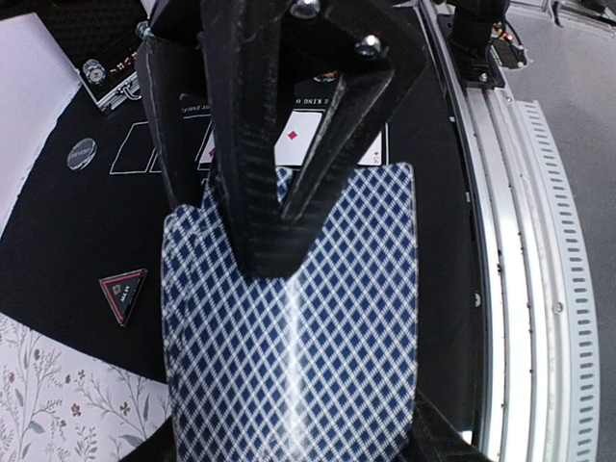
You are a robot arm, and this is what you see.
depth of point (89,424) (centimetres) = 26.3
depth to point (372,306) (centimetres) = 7.2
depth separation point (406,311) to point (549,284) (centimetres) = 18.6
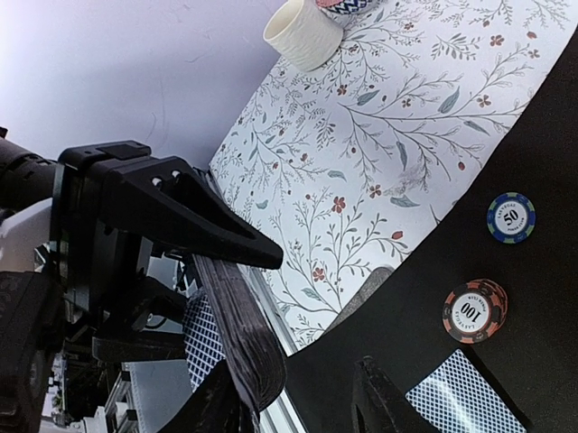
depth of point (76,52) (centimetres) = 42.8
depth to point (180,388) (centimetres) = 45.1
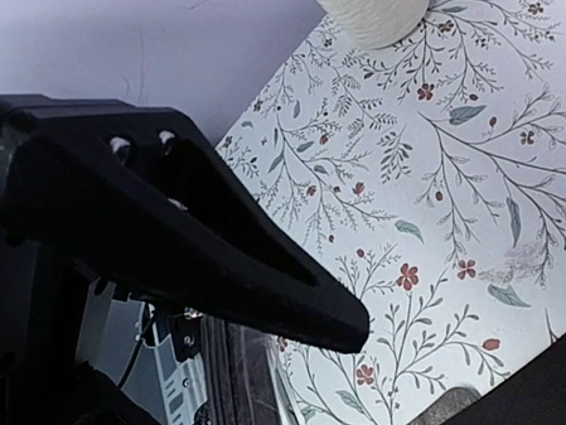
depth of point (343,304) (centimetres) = 9.1
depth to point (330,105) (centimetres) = 43.9
